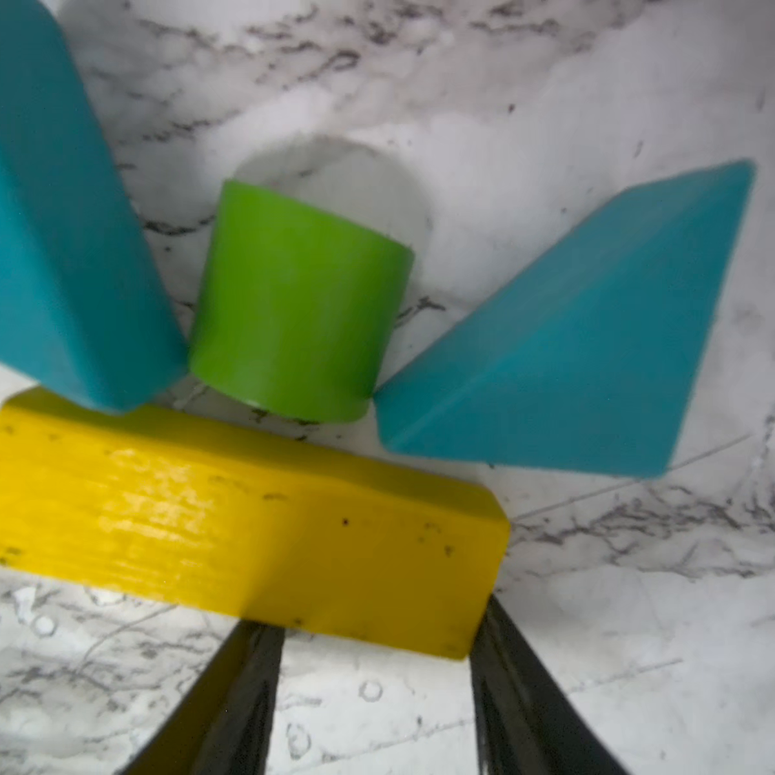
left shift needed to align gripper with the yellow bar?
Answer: yes
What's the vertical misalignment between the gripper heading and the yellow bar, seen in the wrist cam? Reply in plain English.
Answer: 31 mm up in the wrist view.
